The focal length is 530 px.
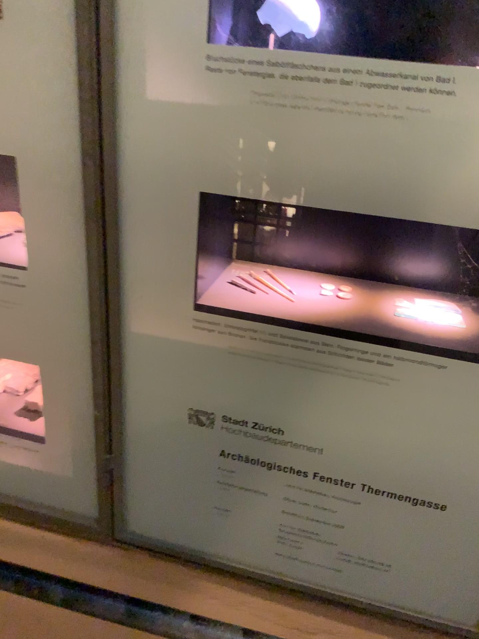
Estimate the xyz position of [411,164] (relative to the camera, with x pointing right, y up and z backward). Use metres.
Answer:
(0.18, 0.15, -0.55)

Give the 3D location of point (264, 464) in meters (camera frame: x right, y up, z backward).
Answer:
(0.04, -0.21, -0.75)

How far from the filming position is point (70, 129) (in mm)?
636

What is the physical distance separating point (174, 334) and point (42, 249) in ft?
0.69

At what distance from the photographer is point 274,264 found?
2.88ft

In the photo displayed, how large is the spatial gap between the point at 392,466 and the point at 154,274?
15.7 inches

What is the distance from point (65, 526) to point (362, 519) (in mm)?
508

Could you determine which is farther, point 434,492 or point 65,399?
point 65,399

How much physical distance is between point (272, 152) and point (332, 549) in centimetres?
57

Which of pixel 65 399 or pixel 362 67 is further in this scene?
pixel 65 399

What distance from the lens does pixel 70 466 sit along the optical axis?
0.86m

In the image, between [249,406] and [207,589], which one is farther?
[207,589]

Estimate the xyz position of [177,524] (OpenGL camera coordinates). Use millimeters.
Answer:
(-98, -336, -844)

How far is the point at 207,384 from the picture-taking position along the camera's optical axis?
2.38ft

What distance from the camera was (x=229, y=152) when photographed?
585mm

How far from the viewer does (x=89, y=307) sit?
716 millimetres

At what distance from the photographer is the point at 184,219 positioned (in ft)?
2.06

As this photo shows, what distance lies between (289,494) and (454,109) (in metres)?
0.54

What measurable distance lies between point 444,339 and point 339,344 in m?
0.13

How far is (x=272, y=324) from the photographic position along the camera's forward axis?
2.24 feet

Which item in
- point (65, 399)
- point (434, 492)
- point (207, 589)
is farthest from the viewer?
point (207, 589)

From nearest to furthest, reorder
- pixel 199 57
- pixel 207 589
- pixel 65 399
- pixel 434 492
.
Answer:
1. pixel 199 57
2. pixel 434 492
3. pixel 65 399
4. pixel 207 589

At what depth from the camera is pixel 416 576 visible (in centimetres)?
76
